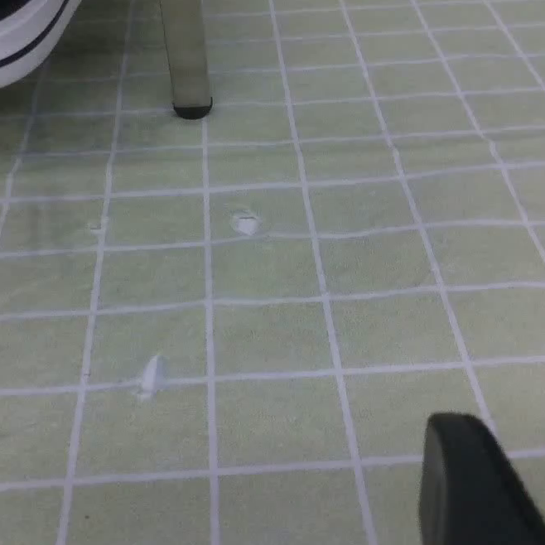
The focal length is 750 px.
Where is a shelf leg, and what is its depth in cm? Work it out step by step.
Pixel: (185, 58)
Edges: (166, 53), (207, 48)
Span in pixels = √((207 - 166)² + (53 - 48)²) = 41 px
Real span ≈ 2.1 cm
Distance = focal length · real span / span in pixels = 750 · 2.1 / 41 = 38.4 cm
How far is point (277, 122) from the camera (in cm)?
40.7
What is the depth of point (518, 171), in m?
0.364
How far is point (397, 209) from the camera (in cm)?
34.8
